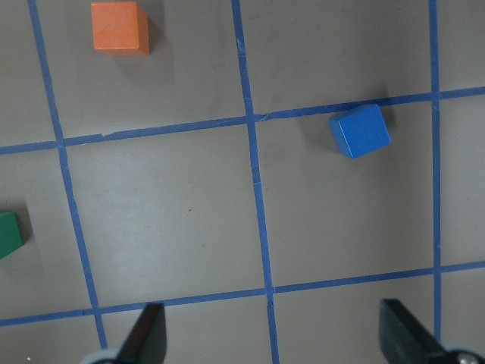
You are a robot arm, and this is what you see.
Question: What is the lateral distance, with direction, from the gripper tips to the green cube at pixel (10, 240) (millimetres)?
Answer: 313 millimetres to the left

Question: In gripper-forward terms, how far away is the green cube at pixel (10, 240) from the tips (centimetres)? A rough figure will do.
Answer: 29 centimetres

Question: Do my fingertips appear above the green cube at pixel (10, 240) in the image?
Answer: no

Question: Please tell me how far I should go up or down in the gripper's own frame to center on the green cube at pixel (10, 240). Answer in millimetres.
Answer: 50 millimetres down

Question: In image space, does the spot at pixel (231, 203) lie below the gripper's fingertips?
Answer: no

